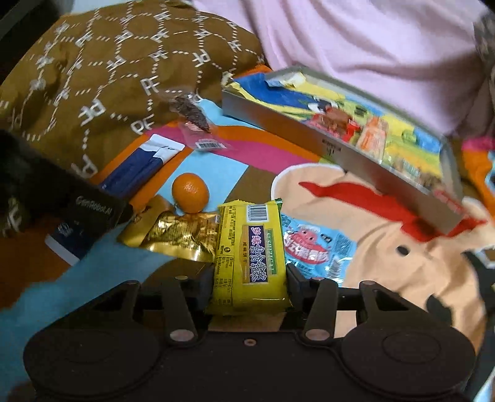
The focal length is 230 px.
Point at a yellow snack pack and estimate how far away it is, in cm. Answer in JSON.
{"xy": [250, 261], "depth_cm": 14.2}
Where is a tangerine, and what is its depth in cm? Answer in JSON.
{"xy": [189, 190], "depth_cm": 19.1}
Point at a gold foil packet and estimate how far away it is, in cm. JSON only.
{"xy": [188, 236], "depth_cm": 18.4}
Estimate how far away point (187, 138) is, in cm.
23.4
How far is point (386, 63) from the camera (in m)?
0.36
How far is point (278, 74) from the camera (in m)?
0.38
